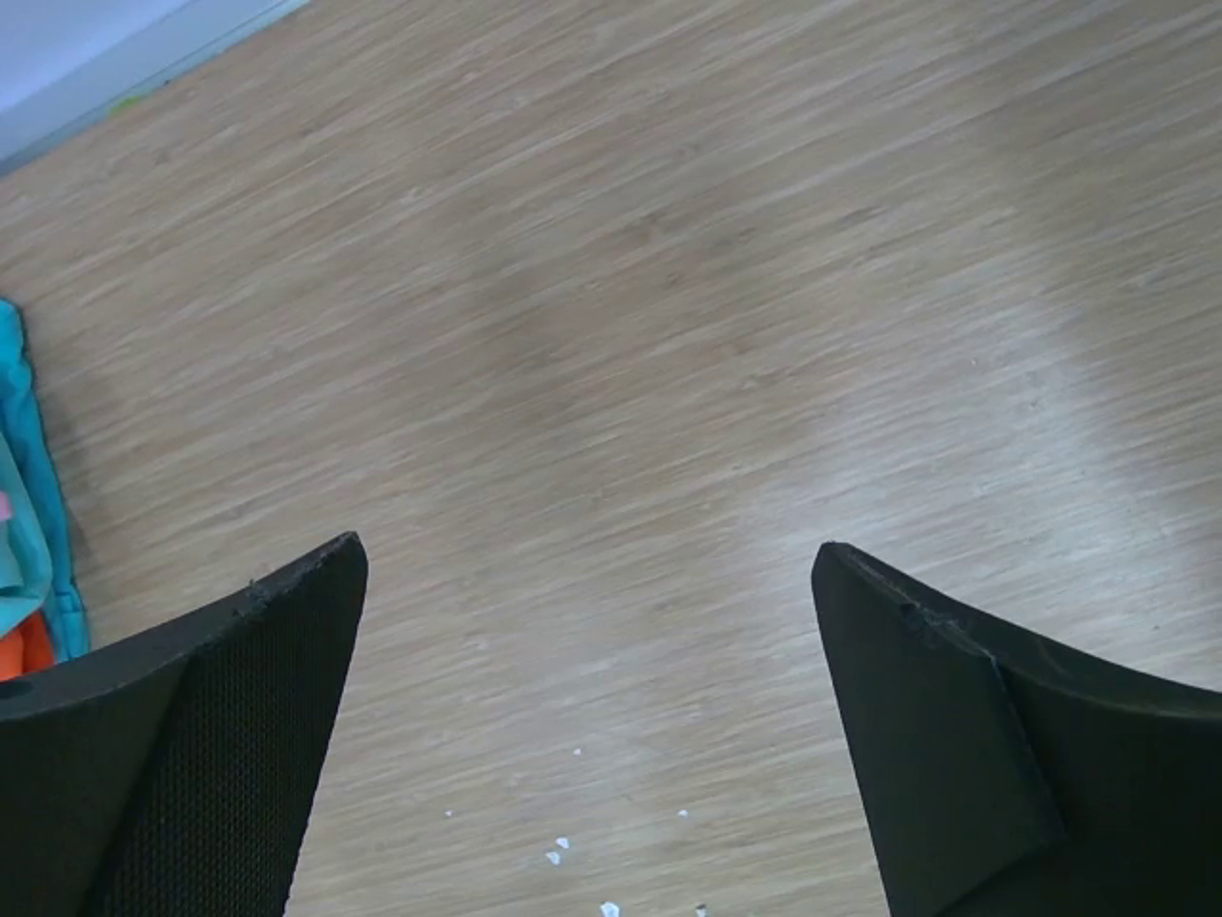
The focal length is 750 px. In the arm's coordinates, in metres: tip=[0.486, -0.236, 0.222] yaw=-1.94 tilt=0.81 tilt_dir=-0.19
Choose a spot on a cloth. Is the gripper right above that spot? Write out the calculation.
Cloth: at (20, 409)
Going straight down, the gripper lands at: (682, 467)
Error right in the picture ≈ -0.352 m
Error up in the picture ≈ 0.027 m
Picture right, in the arm's axes = (cos(yaw), sin(yaw)) = (cos(-1.94), sin(-1.94)) = (-0.361, -0.933)
Picture up, in the arm's axes = (-sin(yaw), cos(yaw)) = (0.933, -0.361)
Move = error right · picture right + error up · picture up = -0.352 · (-0.361, -0.933) + 0.027 · (0.933, -0.361) = (0.152, 0.319) m
New position = tip + move = (0.486, -0.236) + (0.152, 0.319) = (0.638, 0.083) m
Distance to move = √(0.152² + 0.319²) = 0.353 m
Lined up (within 0.02 m)? 0.353 ≥ 0.02, so no
